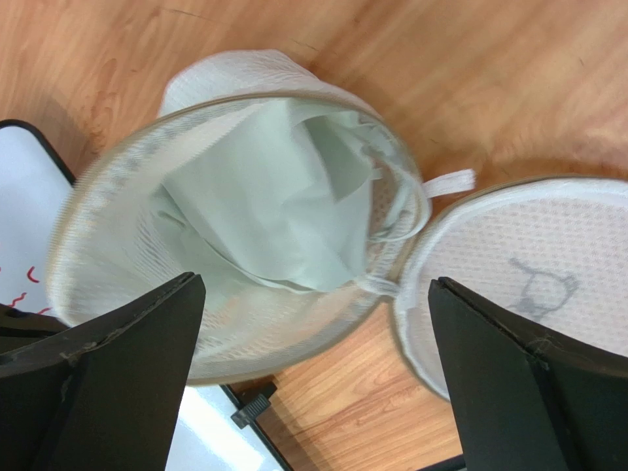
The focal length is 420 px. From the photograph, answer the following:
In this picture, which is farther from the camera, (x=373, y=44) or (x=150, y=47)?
(x=150, y=47)

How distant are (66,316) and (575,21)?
0.277 m

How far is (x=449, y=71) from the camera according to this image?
0.217m

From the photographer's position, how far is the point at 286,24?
0.799 ft

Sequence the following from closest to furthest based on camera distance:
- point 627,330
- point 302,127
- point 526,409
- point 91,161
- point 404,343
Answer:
1. point 526,409
2. point 302,127
3. point 627,330
4. point 404,343
5. point 91,161

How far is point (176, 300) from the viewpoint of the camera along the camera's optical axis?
0.123m

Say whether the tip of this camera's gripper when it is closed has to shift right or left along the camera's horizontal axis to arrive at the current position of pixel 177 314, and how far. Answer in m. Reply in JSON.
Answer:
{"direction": "left", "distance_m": 0.040}

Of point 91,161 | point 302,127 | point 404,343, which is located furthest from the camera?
point 91,161

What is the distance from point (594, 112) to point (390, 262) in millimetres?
123

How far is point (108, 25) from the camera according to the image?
0.972ft

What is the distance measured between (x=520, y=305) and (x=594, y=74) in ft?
0.412

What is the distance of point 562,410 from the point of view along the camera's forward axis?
0.218 feet

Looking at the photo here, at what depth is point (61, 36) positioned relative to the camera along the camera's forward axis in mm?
317

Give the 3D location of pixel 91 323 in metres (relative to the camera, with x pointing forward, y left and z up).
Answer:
(0.098, 0.052, -0.021)

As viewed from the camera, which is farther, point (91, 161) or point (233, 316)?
point (91, 161)

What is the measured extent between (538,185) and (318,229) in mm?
115

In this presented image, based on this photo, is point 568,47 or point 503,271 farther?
point 503,271

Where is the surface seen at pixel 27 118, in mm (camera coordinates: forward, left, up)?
(365, 250, 102)

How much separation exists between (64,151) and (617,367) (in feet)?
1.327

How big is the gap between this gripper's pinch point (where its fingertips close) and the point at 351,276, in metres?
0.080

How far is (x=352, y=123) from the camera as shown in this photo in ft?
0.630

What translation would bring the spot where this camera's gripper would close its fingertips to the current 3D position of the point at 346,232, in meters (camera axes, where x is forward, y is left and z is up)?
(0.064, -0.017, 0.018)

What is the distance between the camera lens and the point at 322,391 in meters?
0.330

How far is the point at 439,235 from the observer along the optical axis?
241 millimetres

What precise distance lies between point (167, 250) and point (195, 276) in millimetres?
98

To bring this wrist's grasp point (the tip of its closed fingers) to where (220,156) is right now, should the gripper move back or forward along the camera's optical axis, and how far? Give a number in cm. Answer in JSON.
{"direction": "forward", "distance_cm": 5.4}

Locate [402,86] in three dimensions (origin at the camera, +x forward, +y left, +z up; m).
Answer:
(0.228, -0.048, 0.081)
